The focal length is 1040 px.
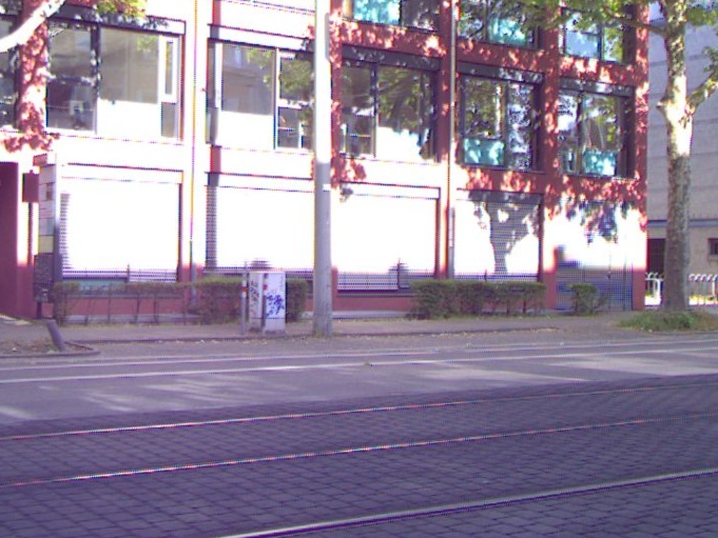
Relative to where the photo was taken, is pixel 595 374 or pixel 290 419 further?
pixel 595 374

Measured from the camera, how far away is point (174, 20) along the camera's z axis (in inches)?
874

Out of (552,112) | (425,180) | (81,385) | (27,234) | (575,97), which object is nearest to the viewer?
(81,385)

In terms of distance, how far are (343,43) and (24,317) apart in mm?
10823

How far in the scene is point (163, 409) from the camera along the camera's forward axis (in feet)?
27.6

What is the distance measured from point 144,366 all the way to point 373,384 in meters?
3.26

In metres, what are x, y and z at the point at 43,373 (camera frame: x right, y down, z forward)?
(-3.59, 1.15, 11.46)

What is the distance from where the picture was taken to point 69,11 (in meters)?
20.8

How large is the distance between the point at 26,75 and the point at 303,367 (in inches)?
416

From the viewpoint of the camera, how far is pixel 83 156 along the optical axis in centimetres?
2110

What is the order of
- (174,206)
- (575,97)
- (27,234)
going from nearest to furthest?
(27,234)
(174,206)
(575,97)

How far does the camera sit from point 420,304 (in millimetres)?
24907

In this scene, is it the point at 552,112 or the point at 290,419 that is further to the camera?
the point at 552,112

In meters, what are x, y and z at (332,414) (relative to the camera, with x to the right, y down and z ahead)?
(-0.24, 1.14, 8.58)

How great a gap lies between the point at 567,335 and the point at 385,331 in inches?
135

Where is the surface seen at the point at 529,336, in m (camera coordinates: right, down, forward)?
(3.06, 1.18, 19.92)

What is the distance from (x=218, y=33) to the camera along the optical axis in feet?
76.0

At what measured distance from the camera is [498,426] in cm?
817

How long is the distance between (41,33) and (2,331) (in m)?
7.67

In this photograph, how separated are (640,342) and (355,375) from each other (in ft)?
27.0

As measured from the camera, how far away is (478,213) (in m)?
28.3

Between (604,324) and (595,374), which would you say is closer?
(595,374)

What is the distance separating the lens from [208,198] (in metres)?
23.0
